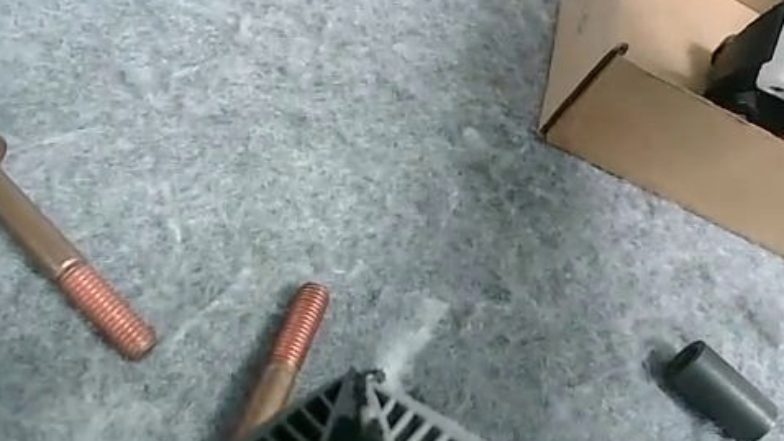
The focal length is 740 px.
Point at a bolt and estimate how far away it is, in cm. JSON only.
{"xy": [284, 354], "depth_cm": 19.8}
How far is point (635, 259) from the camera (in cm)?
27.2
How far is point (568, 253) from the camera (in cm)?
26.2
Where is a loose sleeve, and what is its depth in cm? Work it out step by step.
Pixel: (722, 392)
Edges: (702, 417), (738, 373)
Size in pixels = √((738 - 702)² + (417 - 373)²) = 57 px
True size ≈ 1.9 cm
Depth = focal length · true size / size in pixels = 740 · 1.9 / 57 = 24.7 cm
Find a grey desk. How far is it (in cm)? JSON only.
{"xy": [291, 51], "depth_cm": 25.6}
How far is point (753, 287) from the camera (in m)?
0.289
